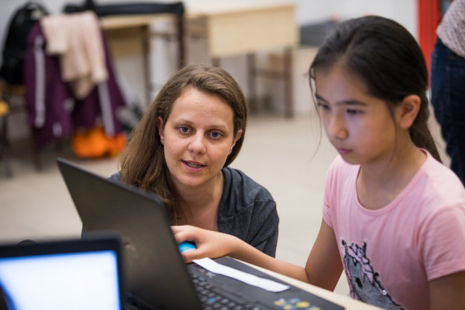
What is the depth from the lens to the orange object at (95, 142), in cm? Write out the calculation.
Edge pixels: (71, 142), (126, 142)
Real size across the line of sight: about 36.5 cm
Size in pixels = 126 - 71 = 55 px
Focal length: about 590 px
Distance from the camera = focal length * real size / size in pixels = 590 * 36.5 / 55 = 391.5 cm
